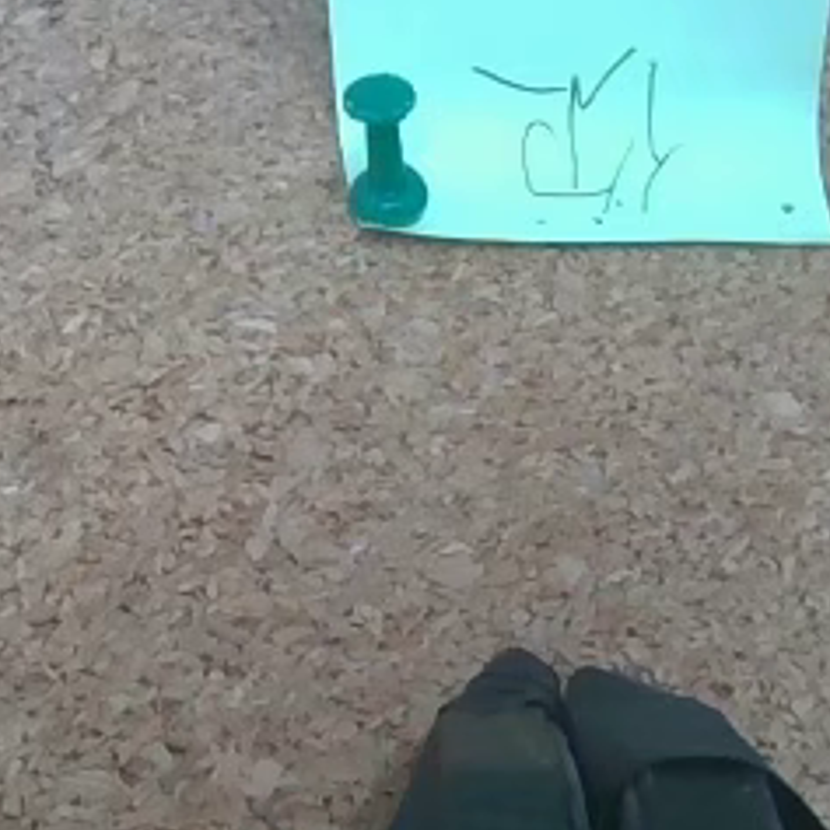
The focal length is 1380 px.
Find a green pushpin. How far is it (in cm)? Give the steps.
Location: (390, 190)
Edges: (380, 74), (390, 224)
Size in pixels = sqrt((390 - 380)^2 + (224 - 74)^2) = 150 px
Physical size ≈ 1.4 cm
Distance = focal length * physical size / size in pixels = 1380 * 1.4 / 150 = 12.9 cm
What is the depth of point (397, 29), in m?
0.144
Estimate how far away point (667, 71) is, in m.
0.148
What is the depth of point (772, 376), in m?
0.133
